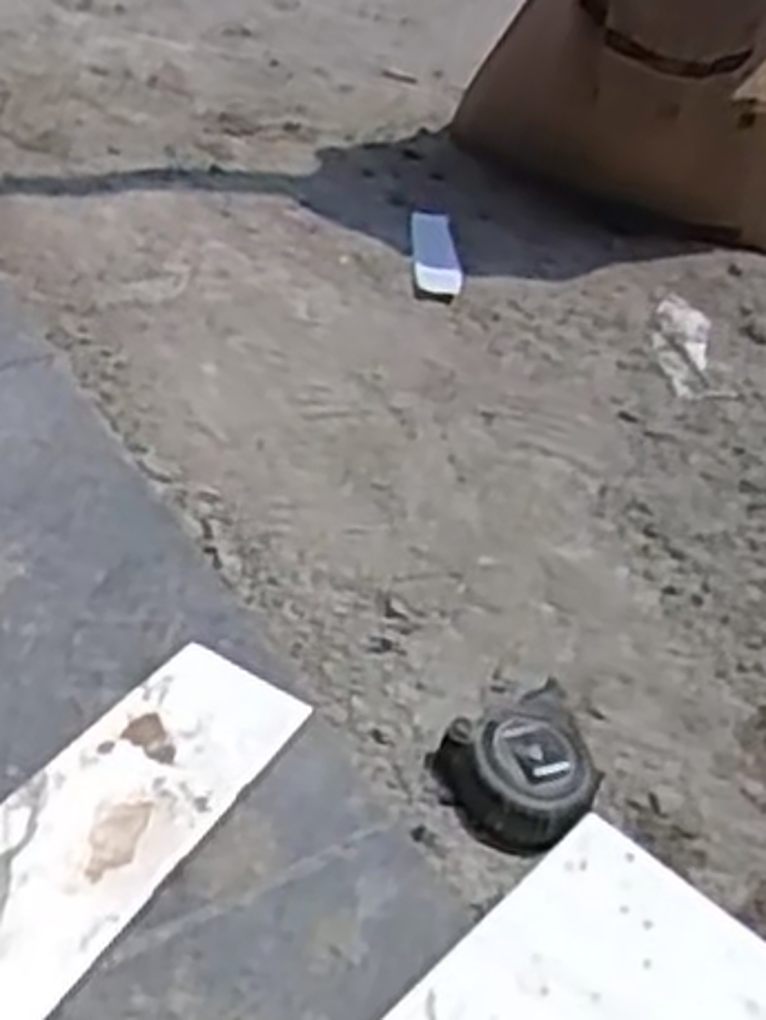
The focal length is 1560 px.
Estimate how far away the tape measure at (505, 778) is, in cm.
79.5
